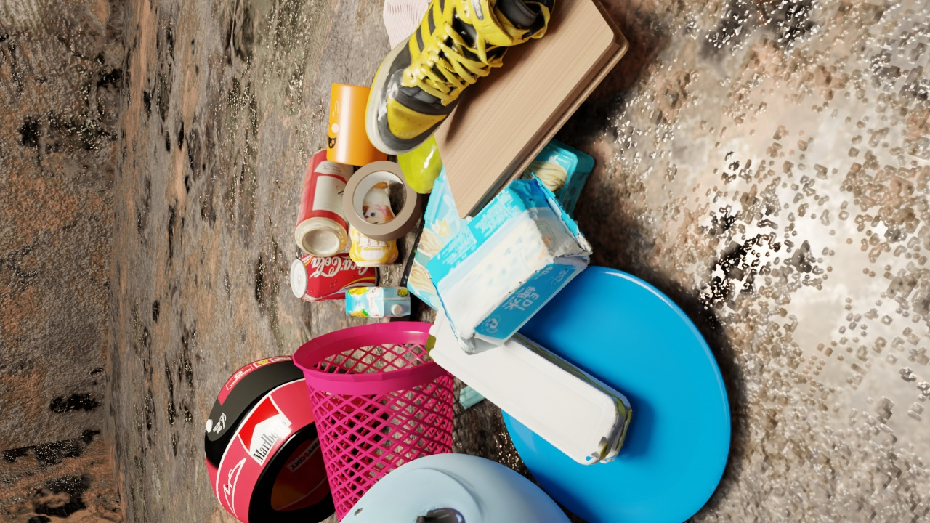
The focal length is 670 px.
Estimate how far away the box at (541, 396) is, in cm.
59.2
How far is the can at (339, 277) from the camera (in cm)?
90.5
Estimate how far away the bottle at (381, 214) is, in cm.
85.6
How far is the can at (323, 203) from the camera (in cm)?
90.2
